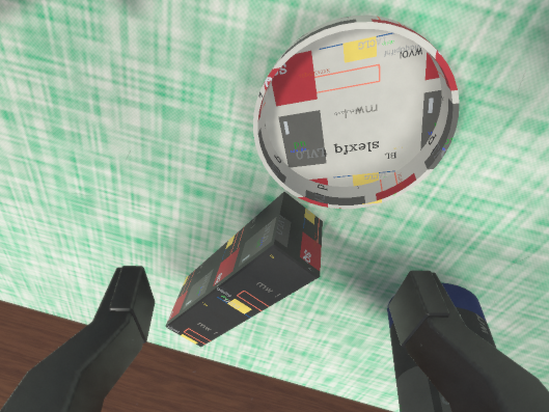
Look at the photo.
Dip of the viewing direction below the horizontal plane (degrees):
52
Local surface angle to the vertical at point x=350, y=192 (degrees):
4
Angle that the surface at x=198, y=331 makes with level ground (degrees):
0
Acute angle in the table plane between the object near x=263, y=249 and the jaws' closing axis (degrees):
54
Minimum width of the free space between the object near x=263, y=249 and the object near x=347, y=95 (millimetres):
10
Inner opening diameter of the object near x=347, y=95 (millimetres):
65
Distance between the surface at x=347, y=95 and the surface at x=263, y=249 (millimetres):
67
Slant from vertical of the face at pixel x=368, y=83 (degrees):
90
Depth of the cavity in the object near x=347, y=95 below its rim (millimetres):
13
